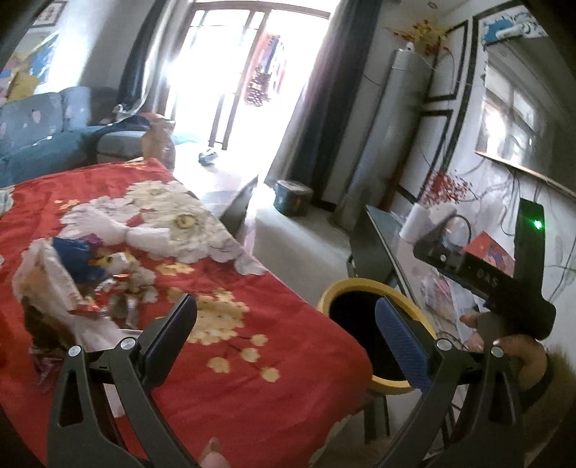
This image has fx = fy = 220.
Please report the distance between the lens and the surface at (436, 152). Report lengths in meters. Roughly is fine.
1.2

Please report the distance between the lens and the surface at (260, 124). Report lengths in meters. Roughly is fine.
2.6

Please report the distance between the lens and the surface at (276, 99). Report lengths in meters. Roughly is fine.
2.5

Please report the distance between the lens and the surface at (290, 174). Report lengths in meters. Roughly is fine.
2.1

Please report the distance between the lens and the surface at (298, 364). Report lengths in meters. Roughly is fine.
0.2

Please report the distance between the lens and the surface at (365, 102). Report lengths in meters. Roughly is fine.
1.7

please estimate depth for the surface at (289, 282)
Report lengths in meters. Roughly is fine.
1.2

